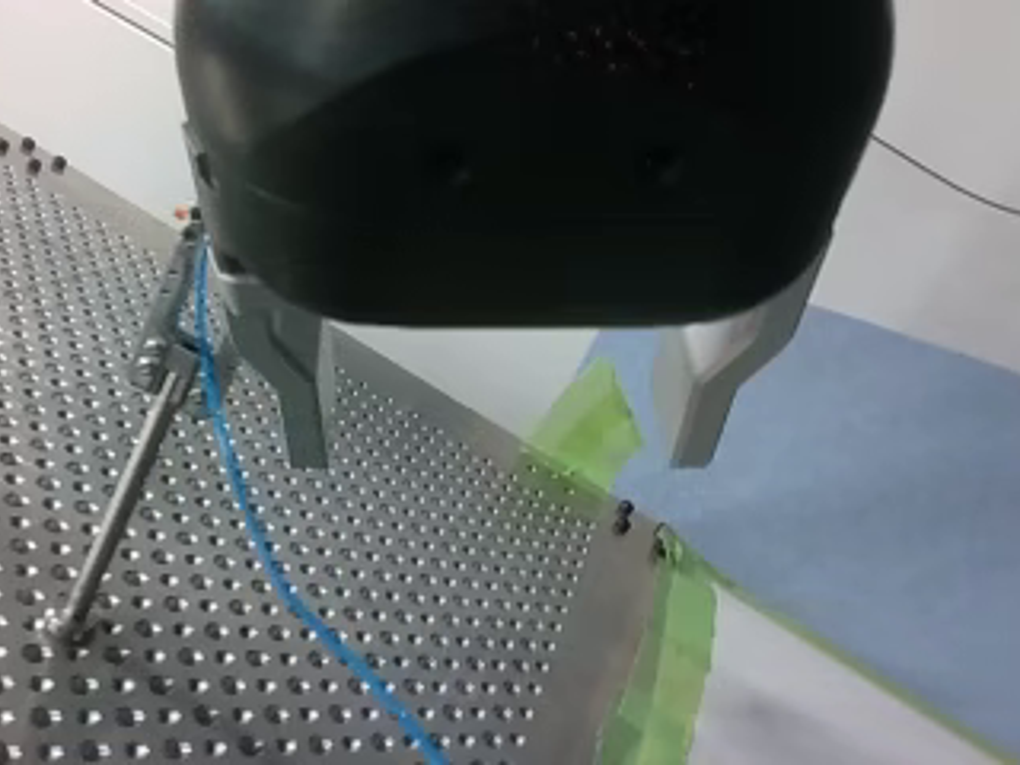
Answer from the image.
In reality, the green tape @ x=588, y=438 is 6.7 cm wide.
